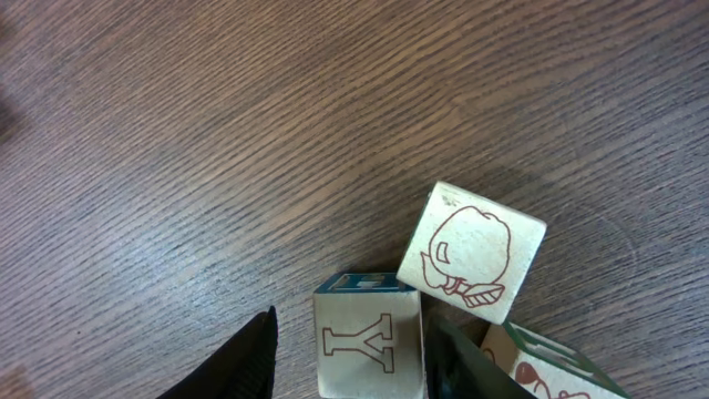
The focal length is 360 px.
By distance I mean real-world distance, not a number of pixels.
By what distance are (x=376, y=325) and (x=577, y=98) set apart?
0.317 feet

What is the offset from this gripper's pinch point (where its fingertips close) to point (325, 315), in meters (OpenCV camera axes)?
(-0.007, -0.002, 0.006)

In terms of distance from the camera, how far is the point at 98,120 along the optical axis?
0.150m

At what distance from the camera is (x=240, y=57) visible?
0.138 meters

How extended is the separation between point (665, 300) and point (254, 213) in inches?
5.52

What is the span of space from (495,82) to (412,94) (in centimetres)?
2.8

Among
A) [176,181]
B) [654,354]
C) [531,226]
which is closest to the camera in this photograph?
[531,226]

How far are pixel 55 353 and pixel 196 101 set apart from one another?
4.93 inches

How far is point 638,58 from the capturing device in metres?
0.113

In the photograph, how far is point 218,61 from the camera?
0.139 m

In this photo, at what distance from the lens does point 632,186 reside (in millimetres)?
113

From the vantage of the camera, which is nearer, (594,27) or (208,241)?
(594,27)

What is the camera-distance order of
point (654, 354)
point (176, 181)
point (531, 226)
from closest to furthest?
point (531, 226) → point (654, 354) → point (176, 181)

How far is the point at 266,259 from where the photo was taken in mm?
136

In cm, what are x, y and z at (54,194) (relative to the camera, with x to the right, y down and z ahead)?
(-12.8, -0.2, 15.4)

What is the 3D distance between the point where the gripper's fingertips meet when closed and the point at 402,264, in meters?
0.022

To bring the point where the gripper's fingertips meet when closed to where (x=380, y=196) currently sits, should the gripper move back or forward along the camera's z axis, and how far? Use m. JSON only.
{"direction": "forward", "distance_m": 0.033}

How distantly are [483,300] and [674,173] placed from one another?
0.077 m

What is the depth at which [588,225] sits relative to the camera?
11.5cm

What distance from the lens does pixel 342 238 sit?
130 millimetres

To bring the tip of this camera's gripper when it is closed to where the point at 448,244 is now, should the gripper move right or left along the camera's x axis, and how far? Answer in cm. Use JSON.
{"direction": "right", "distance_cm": 2.6}

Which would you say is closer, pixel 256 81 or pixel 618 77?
pixel 618 77

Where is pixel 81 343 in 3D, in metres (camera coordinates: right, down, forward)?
(-0.115, 0.062, 0.152)

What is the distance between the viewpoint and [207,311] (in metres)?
0.141

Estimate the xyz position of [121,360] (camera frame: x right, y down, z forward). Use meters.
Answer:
(-0.096, 0.067, 0.148)

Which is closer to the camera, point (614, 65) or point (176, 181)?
point (614, 65)

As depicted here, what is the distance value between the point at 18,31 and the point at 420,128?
7.11 inches
